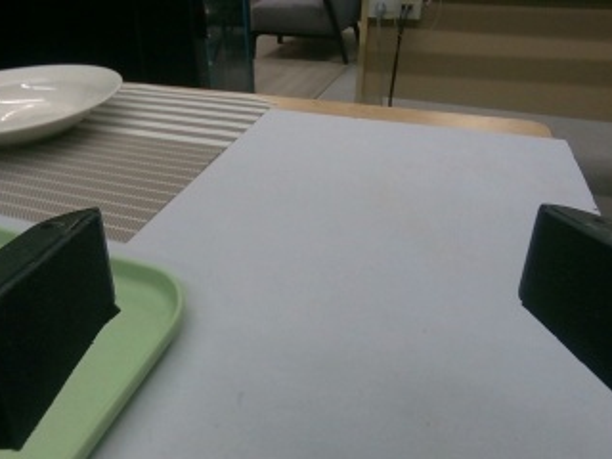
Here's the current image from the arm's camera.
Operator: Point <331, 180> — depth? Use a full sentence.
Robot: Point <331, 180> is at a depth of 33.4 centimeters.
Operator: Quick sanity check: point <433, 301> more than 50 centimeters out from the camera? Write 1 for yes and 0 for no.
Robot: 0
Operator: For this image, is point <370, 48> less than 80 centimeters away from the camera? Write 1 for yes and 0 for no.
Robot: 0
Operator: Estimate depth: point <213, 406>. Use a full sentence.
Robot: From where the picture was taken, point <213, 406> is about 17.6 centimeters away.
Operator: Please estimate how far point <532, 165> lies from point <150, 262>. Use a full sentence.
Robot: A string stretched from point <532, 165> to point <150, 262> would measure 31.2 centimeters.
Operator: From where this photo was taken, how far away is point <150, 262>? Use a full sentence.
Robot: From where the picture was taken, point <150, 262> is about 25.0 centimeters away.
